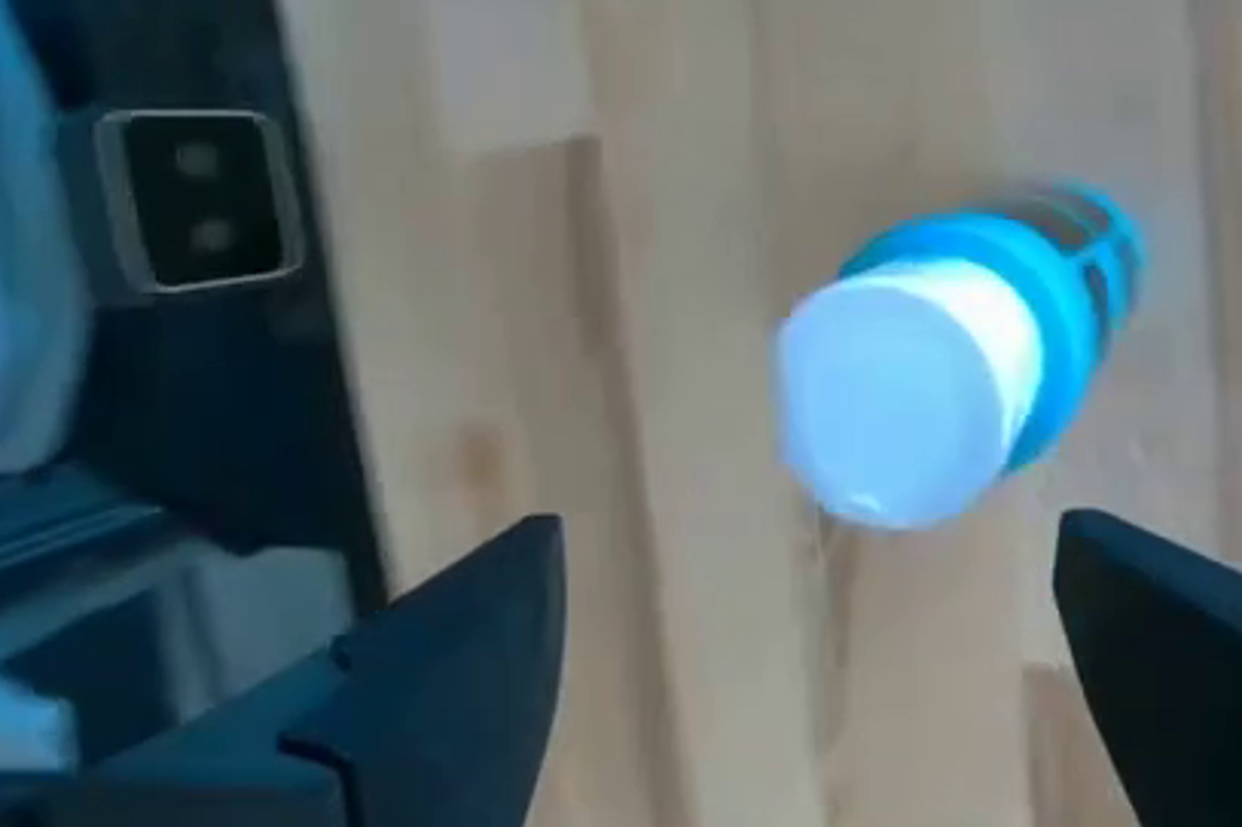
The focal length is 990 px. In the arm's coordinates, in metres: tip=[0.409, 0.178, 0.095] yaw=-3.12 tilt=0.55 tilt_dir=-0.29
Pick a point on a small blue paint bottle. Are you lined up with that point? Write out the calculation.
Small blue paint bottle: at (944, 349)
Going straight down, the gripper lands at: (1041, 389)
Gap right in the picture ~ 0.013 m, after correcting for the viewing angle (in raw pixels, the point is left of the landing spot)
Gap up in the picture ~ 0.024 m
Picture right, in the arm's axes = (cos(yaw), sin(yaw)) = (cos(-3.12), sin(-3.12)) = (-1.000, -0.022)
Picture up, in the arm's axes = (-sin(yaw), cos(yaw)) = (0.022, -1.000)
Move = gap right * picture right + gap up * picture up = 0.013 * (-1.000, -0.022) + 0.024 * (0.022, -1.000) = (-0.012, -0.024) m
Target = tip + move = (0.409, 0.178) + (-0.012, -0.024) = (0.397, 0.154) m
Length of the move = sqrt((-0.012)**2 + (-0.024)**2) = 0.027 m
Lined up (within 0.02 m)? 0.027 >= 0.02, so no
